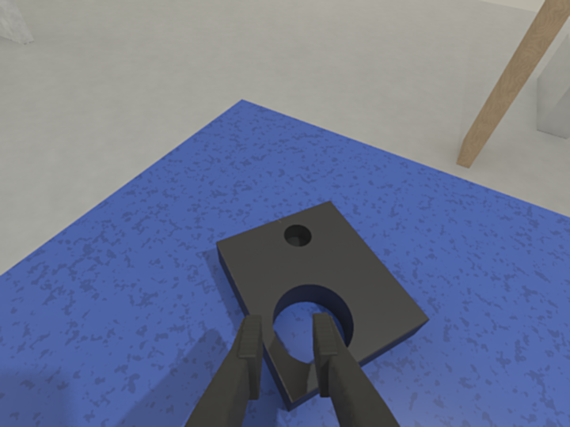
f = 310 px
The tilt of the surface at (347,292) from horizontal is 0°.
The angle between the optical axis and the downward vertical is 41°.
